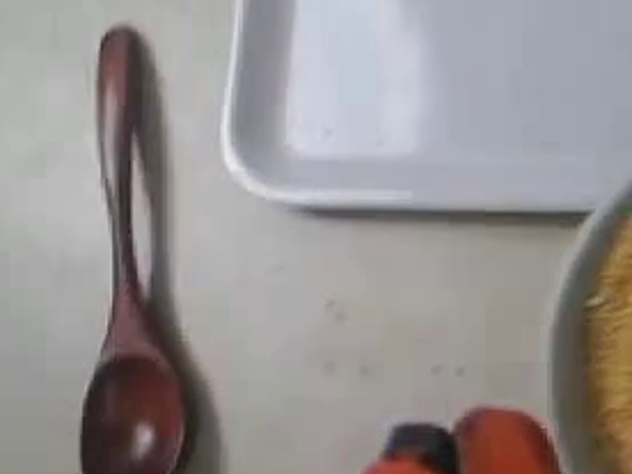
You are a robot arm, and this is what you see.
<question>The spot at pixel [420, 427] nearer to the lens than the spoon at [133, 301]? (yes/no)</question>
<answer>yes</answer>
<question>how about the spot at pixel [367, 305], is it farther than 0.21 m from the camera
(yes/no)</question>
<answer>yes</answer>
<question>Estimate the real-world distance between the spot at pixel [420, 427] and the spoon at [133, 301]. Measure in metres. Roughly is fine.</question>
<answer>0.28 m</answer>
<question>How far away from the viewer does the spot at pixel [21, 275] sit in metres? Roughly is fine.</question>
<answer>0.43 m</answer>
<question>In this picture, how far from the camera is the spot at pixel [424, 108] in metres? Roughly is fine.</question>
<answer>0.36 m</answer>
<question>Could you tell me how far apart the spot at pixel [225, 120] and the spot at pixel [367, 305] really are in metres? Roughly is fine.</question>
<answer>0.08 m</answer>
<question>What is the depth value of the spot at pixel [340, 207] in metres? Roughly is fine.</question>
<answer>0.37 m</answer>
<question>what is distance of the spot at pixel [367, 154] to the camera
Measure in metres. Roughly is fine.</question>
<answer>0.37 m</answer>
